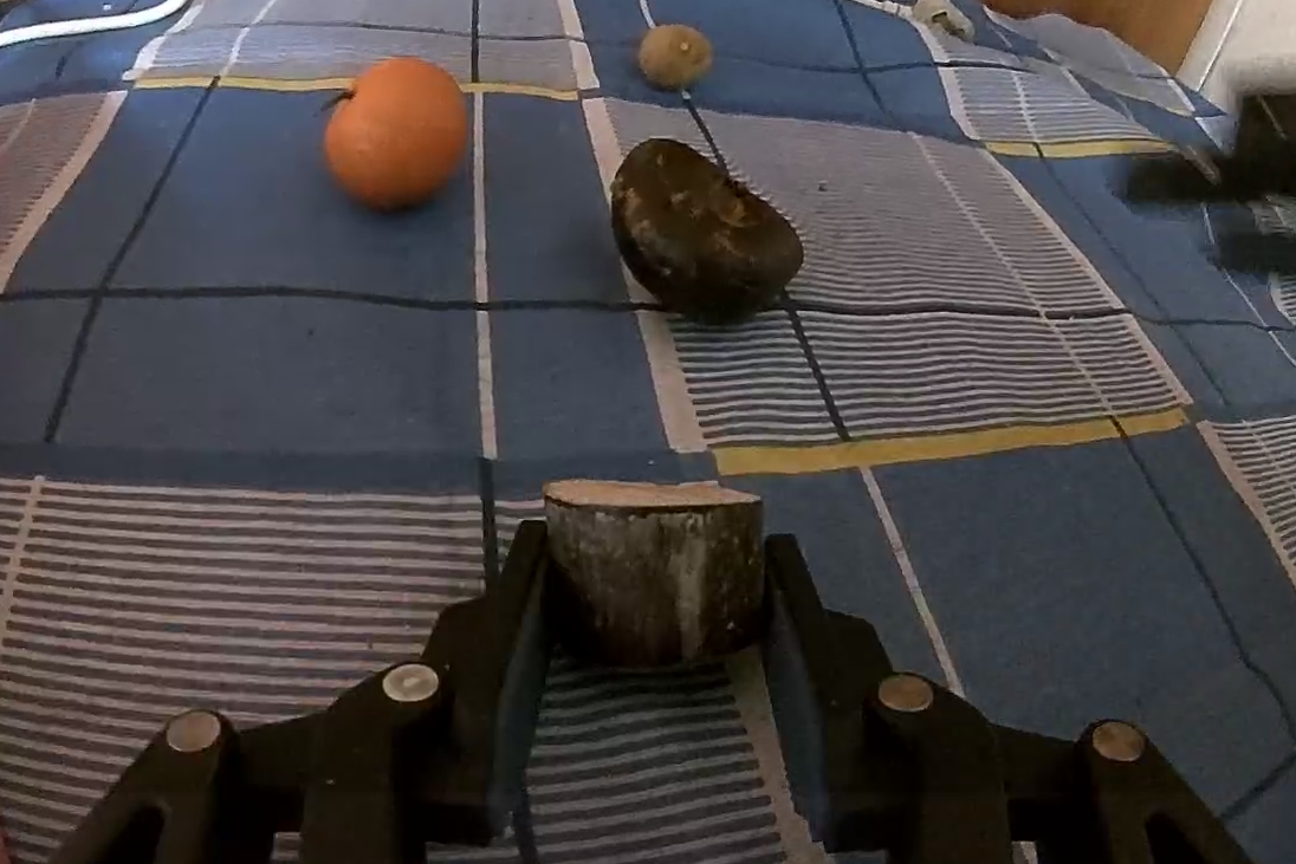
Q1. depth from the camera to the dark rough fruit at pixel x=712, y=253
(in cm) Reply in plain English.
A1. The range from the camera to the dark rough fruit at pixel x=712, y=253 is 15.6 centimeters.

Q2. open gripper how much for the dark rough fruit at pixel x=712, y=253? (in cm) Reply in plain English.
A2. A gripper closing on the dark rough fruit at pixel x=712, y=253 needs an opening of about 4.7 centimeters.

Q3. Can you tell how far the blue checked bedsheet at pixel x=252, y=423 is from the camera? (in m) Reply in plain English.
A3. The camera sees the blue checked bedsheet at pixel x=252, y=423 at a depth of 0.127 meters.

